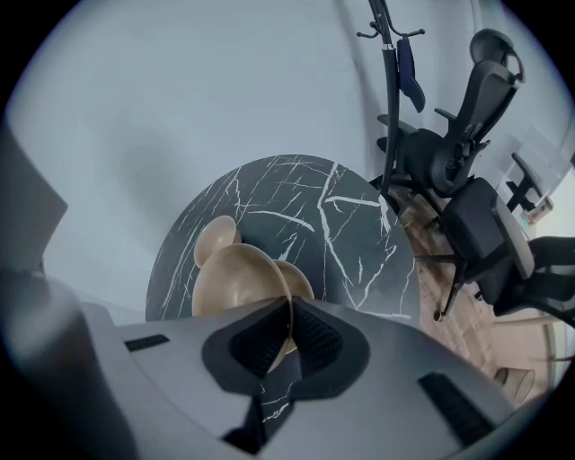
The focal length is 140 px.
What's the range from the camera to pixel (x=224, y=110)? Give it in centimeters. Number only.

40.3

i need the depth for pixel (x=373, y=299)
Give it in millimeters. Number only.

153

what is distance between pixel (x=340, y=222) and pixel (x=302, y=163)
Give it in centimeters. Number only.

22.3

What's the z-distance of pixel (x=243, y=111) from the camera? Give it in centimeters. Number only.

43.6

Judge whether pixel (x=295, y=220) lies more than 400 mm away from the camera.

No.

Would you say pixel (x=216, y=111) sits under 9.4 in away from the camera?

No.

